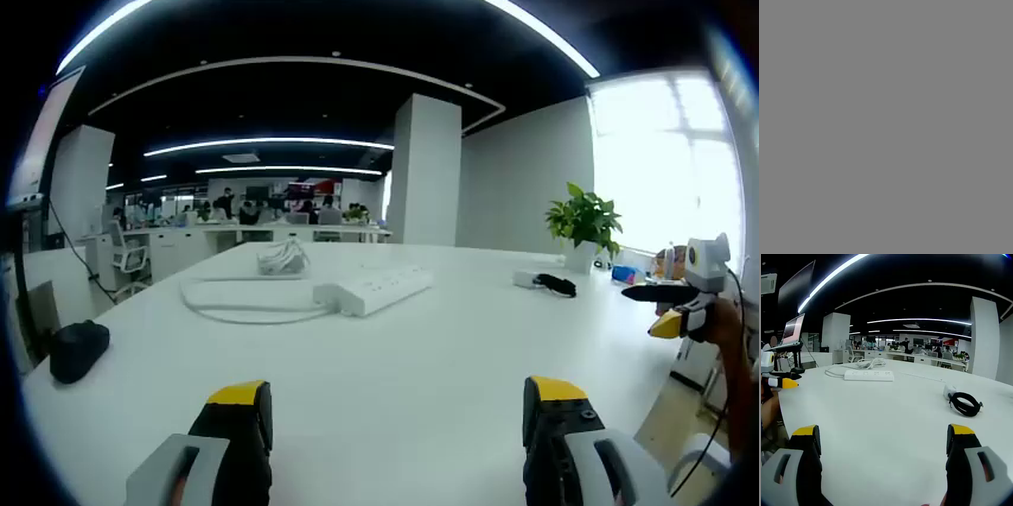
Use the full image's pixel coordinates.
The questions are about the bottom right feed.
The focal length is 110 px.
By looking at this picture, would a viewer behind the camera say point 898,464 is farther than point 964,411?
No

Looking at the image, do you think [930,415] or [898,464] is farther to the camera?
[930,415]

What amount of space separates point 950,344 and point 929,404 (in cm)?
577.7

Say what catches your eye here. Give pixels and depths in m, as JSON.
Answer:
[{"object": "charger", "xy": [950, 392], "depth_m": 0.291}, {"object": "power strip", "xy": [868, 375], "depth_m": 0.442}]

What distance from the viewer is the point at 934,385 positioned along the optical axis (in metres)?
0.453

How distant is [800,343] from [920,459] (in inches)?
38.04

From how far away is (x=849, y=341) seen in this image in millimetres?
3941

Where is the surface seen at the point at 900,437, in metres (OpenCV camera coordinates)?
(0.023, 0.096, 0.166)

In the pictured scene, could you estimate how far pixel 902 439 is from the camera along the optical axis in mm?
163

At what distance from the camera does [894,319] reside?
4710mm

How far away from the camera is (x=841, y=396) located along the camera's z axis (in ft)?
0.976

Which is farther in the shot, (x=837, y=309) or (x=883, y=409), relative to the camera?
(x=837, y=309)

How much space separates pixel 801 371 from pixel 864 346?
455.4 cm

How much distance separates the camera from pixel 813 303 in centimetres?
282.5

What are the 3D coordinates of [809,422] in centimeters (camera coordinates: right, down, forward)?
(-15.1, 8.4, 16.7)

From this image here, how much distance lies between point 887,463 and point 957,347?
607.3 cm

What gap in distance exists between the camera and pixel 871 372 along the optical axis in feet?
1.507

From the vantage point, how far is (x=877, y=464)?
0.368ft
